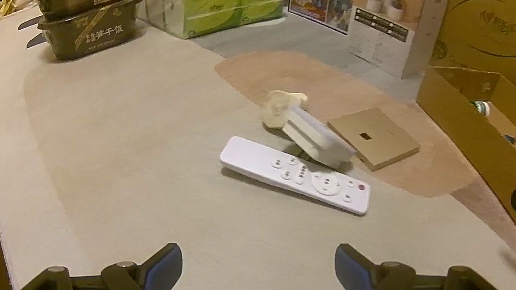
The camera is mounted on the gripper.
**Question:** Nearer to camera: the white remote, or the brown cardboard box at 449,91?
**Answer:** white remote

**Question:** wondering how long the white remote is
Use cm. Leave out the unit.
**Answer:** 14.7

